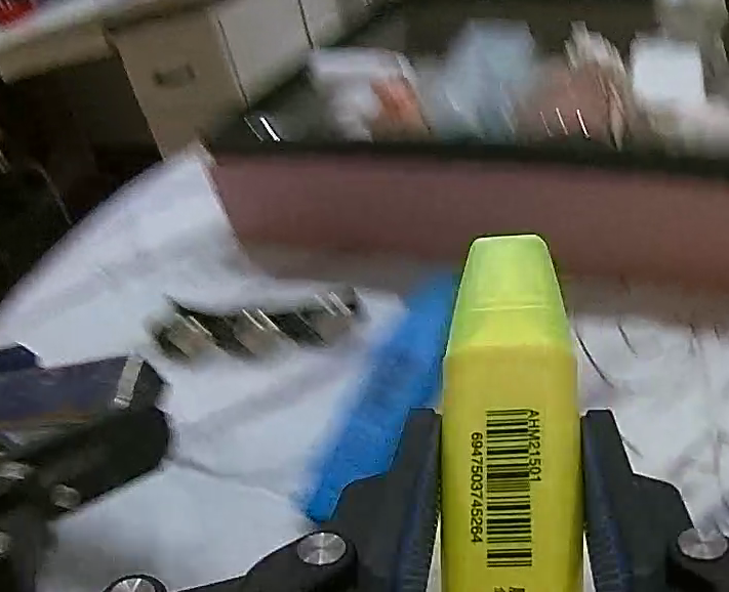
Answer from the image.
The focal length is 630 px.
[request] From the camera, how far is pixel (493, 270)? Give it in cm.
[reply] Approximately 12.6 centimeters.
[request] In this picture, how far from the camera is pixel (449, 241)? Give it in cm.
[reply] Its depth is about 25.1 centimeters.
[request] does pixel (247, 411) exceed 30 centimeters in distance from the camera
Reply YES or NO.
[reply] NO
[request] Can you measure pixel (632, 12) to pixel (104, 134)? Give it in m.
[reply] About 2.379 meters.
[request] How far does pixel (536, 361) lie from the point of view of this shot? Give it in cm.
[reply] Pixel (536, 361) sits about 10.6 centimeters away.
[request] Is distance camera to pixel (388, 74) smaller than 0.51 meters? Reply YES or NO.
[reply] YES
